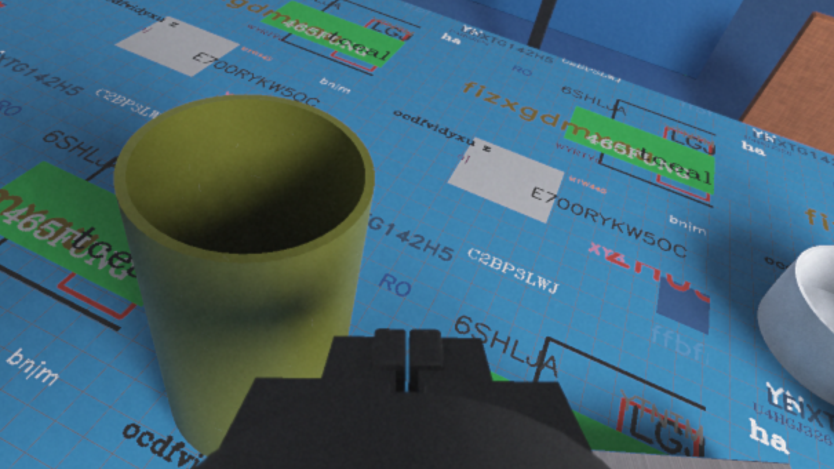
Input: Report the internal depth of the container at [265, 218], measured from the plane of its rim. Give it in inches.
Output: 5
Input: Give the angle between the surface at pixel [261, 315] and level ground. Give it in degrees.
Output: 90
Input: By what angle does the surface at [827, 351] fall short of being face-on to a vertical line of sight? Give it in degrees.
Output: 89
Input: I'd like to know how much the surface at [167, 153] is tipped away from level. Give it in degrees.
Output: 90
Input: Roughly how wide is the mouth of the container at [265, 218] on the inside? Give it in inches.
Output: 3
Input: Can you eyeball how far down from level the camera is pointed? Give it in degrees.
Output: 46
